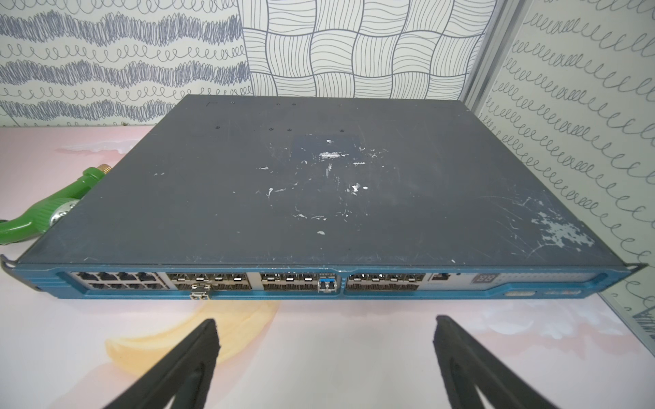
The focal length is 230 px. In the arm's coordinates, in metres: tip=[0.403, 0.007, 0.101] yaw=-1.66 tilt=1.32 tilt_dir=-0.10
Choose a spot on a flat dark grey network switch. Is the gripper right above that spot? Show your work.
Flat dark grey network switch: pixel (319, 184)
Spot straight below the gripper: (321, 388)
Gap right in the image ≈ -0.006 m
Gap up in the image ≈ 0.143 m
Image right, in the arm's axes = (cos(yaw), sin(yaw)) = (cos(-1.66), sin(-1.66)) = (-0.089, -0.996)
Image up, in the arm's axes = (-sin(yaw), cos(yaw)) = (0.996, -0.089)
Move = gap right × image right + gap up × image up = -0.006 × (-0.089, -0.996) + 0.143 × (0.996, -0.089) = (0.143, -0.007) m
Goal = tip + move = (0.403, 0.007) + (0.143, -0.007) = (0.546, 0.000) m
Length of the move = √(0.143² + (-0.007)²) = 0.143 m
Lined up (within 0.02 m)? 0.143 ≥ 0.02, so no
